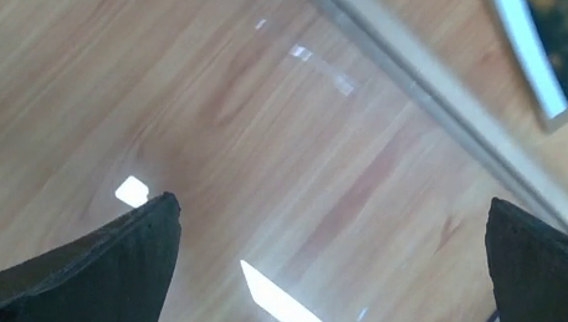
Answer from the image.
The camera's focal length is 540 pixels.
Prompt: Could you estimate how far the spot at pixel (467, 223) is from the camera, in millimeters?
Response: ~337 millimeters

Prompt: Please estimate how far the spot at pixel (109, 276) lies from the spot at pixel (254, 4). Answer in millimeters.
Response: ~214 millimeters

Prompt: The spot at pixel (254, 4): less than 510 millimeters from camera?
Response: Yes

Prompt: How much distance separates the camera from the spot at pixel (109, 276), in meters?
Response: ~0.107 meters

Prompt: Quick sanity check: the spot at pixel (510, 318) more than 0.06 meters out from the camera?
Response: Yes

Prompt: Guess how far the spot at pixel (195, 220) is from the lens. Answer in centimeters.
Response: ~30.6 centimeters

